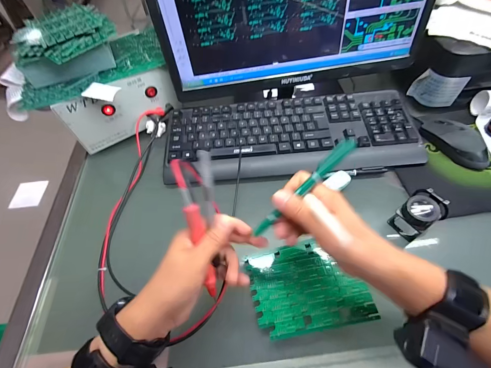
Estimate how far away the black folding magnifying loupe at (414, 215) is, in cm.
34.9
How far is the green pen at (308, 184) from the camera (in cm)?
26.5
